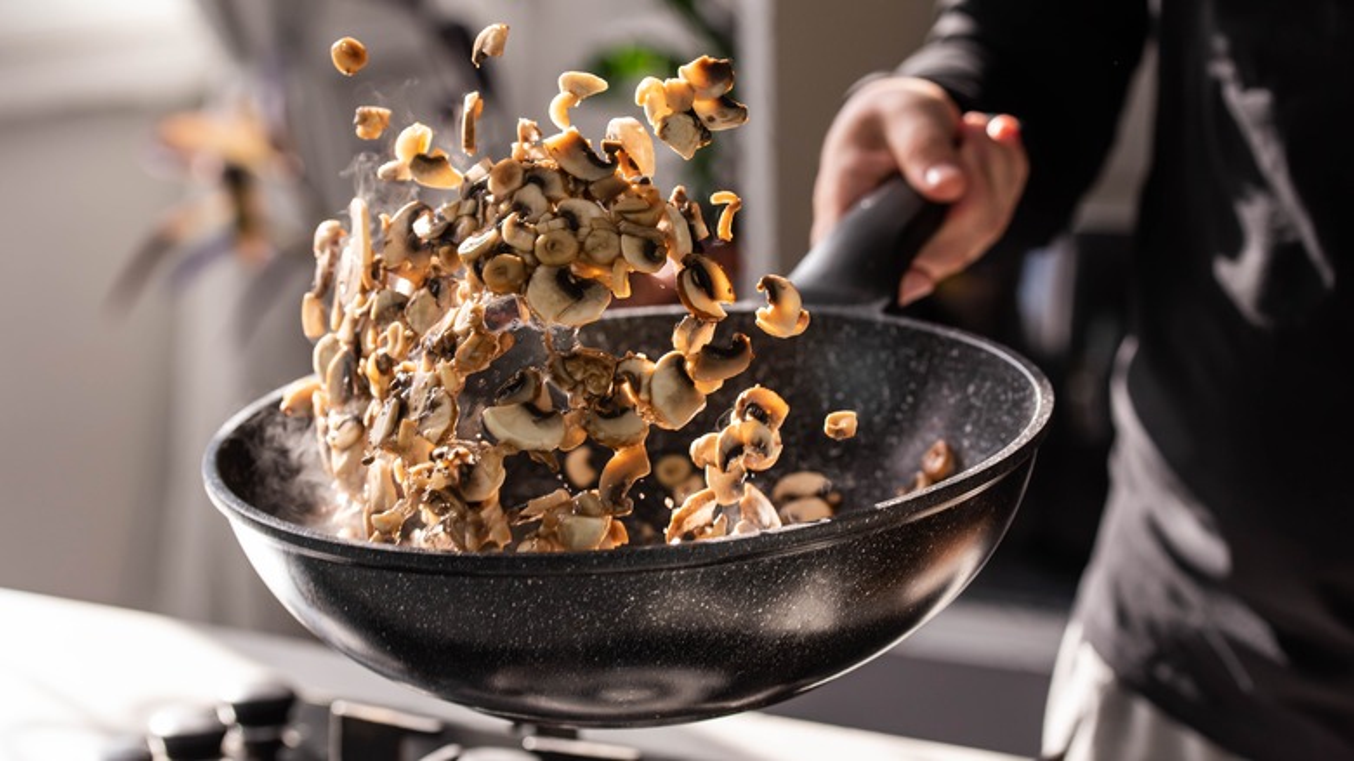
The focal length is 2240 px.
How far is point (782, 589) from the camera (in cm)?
72.1
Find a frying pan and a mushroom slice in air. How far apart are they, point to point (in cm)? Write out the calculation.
Frying pan: at (710, 584), depth ≈ 71.0 cm
Mushroom slice in air: at (566, 297), depth ≈ 73.1 cm
Offset in the image plane ≈ 10.3 cm
Depth offset = 73.1 - 71.0 = 2.1 cm
Straight-line distance = √(offset in the image plane² + depth offset²) = √(10.3² + 2.1²) = 10.5 cm
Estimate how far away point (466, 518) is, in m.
0.77
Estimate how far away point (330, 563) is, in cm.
72.6
